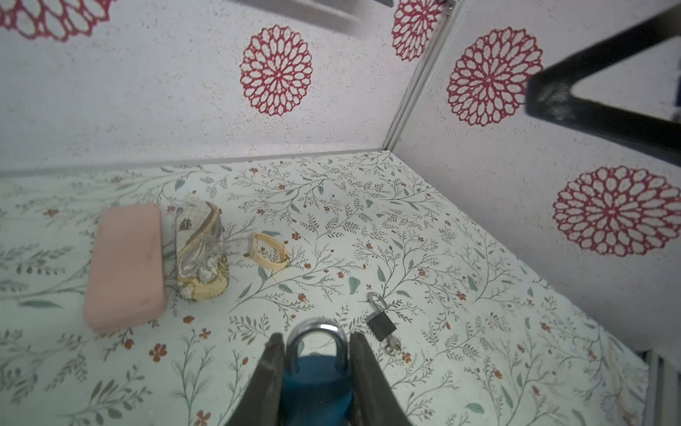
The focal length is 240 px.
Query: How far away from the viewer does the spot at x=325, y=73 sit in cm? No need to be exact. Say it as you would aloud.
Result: Fifty-eight centimetres
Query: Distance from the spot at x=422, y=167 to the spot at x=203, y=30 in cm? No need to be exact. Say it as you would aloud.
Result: Sixty-eight centimetres
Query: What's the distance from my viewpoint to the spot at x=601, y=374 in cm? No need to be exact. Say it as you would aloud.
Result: Thirty-nine centimetres
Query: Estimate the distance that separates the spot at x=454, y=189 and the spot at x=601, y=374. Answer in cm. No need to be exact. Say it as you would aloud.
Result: Forty-six centimetres
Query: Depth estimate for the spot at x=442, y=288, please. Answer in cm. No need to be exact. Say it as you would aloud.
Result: Forty-three centimetres
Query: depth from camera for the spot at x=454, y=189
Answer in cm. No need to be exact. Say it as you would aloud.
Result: Seventy-two centimetres
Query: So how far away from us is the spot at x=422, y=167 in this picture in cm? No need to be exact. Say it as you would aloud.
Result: Seventy-nine centimetres
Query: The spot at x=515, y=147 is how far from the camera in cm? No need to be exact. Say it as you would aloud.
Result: Fifty-nine centimetres
